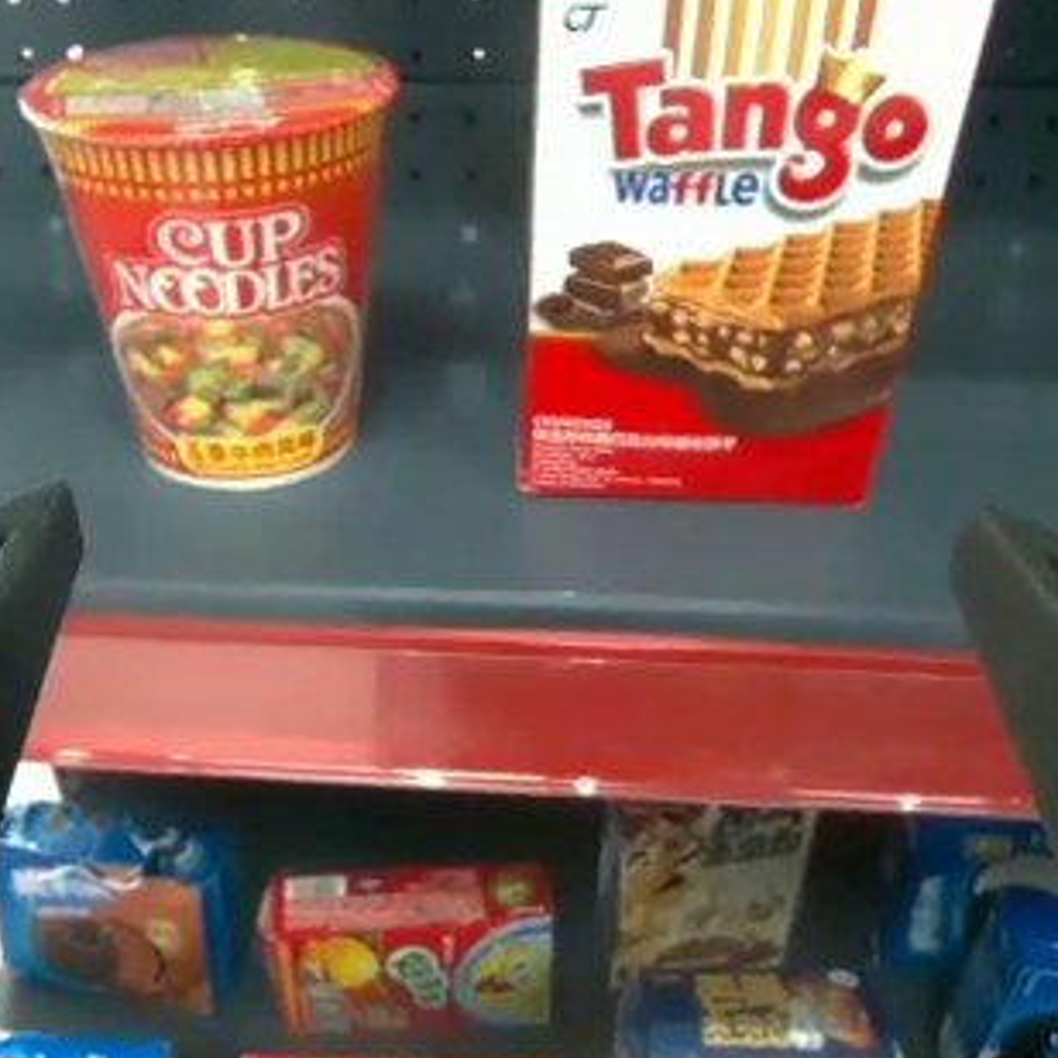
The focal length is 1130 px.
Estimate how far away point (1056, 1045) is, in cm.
51.2
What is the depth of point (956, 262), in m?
0.45
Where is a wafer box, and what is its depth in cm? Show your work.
Position in the image: (753, 231)
Opposite edges: (533, 220), (931, 238)
Size in pixels = √((931 - 533)² + (238 - 220)²) = 398 px
Physical size ≈ 9.5 cm
Depth = focal length · physical size / size in pixels = 1130 · 9.5 / 398 = 27.0 cm
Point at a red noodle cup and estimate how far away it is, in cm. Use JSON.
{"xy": [207, 259], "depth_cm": 27.4}
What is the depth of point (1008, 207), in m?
0.49
